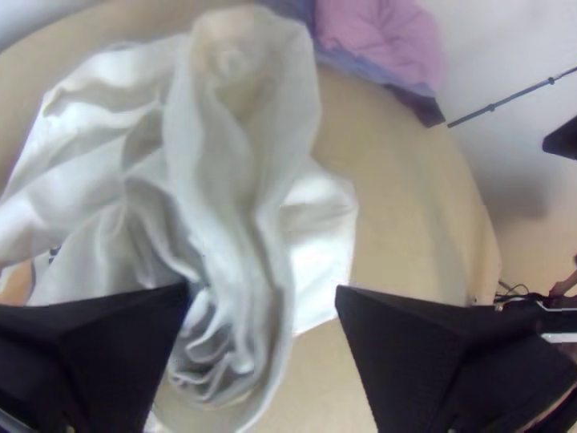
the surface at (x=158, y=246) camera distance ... 10 centimetres
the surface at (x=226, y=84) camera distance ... 12 centimetres
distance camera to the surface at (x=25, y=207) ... 10 centimetres
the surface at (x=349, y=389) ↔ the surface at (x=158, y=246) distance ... 24 centimetres
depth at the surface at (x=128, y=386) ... 6 centimetres
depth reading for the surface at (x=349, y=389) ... 24 centimetres
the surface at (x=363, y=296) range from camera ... 9 centimetres
